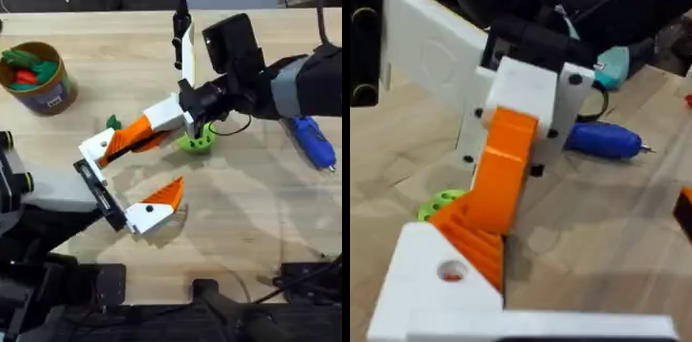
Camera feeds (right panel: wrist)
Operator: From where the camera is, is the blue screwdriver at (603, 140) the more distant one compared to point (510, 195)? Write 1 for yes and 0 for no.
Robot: 1
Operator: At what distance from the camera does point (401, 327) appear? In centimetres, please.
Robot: around 6.9 centimetres
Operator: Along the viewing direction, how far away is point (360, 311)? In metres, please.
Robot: around 0.292 metres
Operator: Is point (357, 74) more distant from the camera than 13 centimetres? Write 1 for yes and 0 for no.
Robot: 1
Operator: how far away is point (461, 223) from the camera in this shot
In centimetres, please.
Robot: around 11.3 centimetres
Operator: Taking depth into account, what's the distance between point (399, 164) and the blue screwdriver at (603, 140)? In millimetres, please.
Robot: around 269 millimetres
